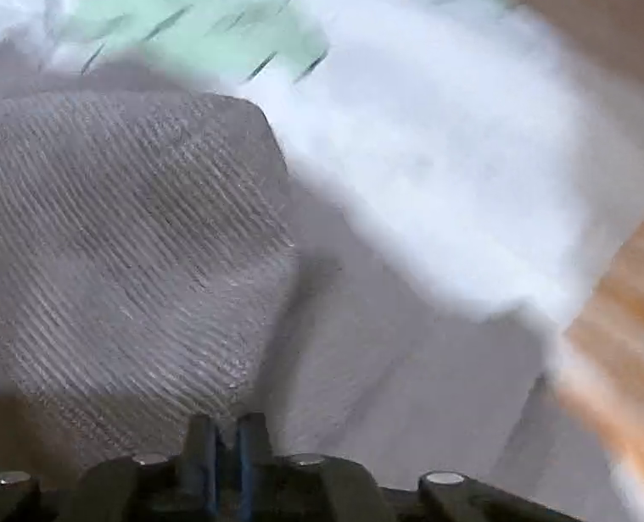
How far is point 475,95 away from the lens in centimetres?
53.3

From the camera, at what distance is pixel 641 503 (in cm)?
24.7

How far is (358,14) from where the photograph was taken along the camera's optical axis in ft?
1.969

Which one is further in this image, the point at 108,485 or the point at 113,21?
the point at 113,21

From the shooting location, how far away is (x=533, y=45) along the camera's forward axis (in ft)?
2.198

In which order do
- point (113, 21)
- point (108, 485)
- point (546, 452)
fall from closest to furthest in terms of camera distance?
1. point (108, 485)
2. point (546, 452)
3. point (113, 21)

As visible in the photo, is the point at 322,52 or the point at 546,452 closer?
the point at 546,452

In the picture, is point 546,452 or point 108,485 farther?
point 546,452

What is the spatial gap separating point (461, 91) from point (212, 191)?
41.0 cm

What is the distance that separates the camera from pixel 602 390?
0.964ft

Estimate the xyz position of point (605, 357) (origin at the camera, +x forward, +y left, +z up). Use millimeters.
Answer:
(315, -154, -50)

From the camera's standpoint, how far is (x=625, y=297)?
36.6 cm

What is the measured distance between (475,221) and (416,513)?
1.030 feet

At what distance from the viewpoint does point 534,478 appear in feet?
0.722

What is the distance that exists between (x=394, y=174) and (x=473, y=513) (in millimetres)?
330

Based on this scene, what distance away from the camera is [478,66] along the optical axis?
57.5 centimetres

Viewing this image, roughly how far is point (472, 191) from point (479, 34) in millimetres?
310

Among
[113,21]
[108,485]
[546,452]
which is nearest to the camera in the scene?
[108,485]

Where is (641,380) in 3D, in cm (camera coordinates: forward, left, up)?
(31.1, -17.7, -6.2)

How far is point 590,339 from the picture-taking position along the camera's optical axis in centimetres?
32.3

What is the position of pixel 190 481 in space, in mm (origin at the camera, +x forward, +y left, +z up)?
(94, 20, -35)

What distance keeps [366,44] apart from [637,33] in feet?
1.879

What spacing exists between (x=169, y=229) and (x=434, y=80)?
41.4 cm
